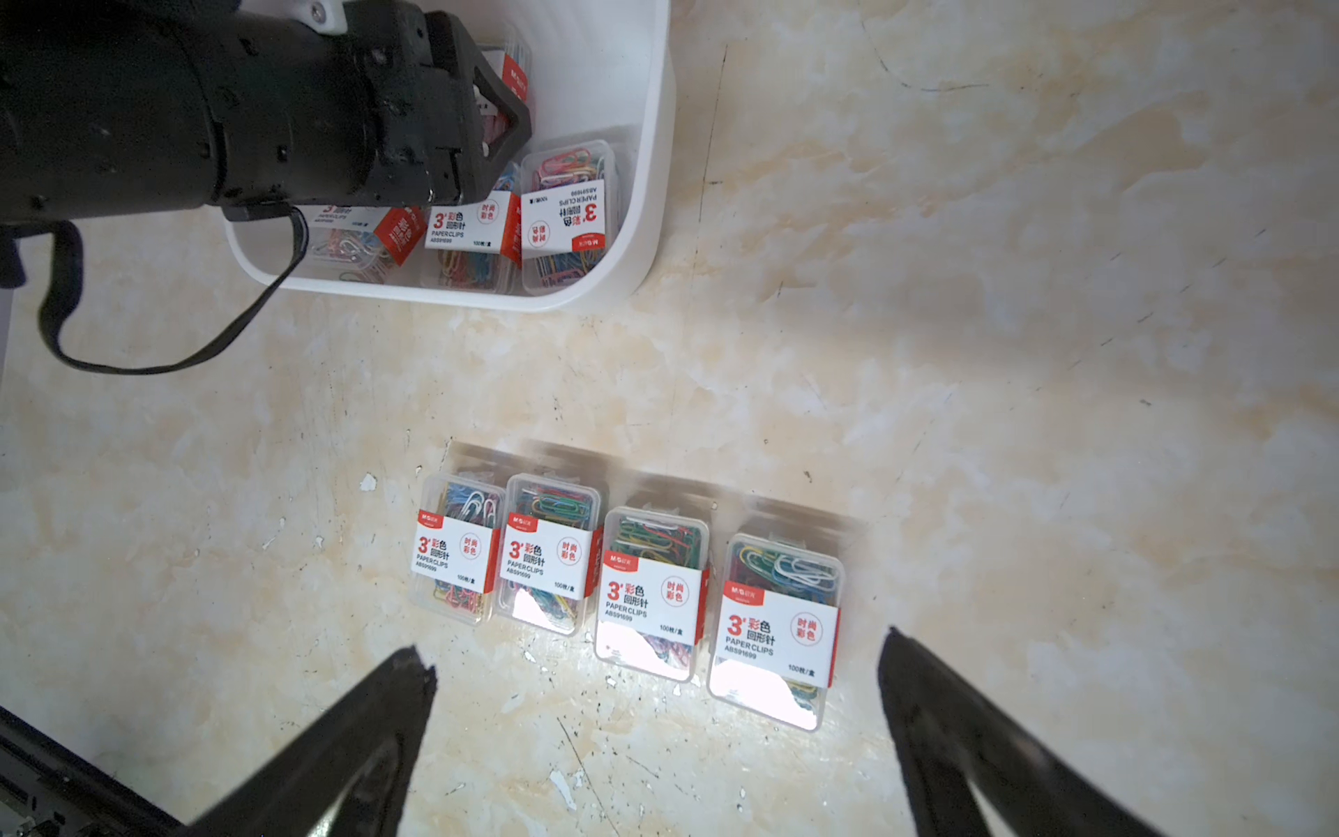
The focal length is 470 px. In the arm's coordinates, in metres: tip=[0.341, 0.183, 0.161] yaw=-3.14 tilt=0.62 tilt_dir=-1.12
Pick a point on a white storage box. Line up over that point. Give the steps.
White storage box: pixel (602, 77)
Spot straight below the gripper: (739, 551)
Offset right in the picture ~ -0.078 m
Offset up in the picture ~ 0.241 m
Picture right, in the arm's axes = (cos(yaw), sin(yaw)) = (cos(-3.14), sin(-3.14)) = (-1.000, -0.002)
Picture up, in the arm's axes = (-sin(yaw), cos(yaw)) = (0.002, -1.000)
Move = offset right * picture right + offset up * picture up = -0.078 * (-1.000, -0.002) + 0.241 * (0.002, -1.000) = (0.078, -0.241) m
Goal = tip + move = (0.341, 0.183) + (0.078, -0.241) = (0.419, -0.058) m
Distance to move = sqrt(0.078**2 + (-0.241)**2) = 0.253 m
Lined up before the move (within 0.02 m)? 0.253 >= 0.02, so no
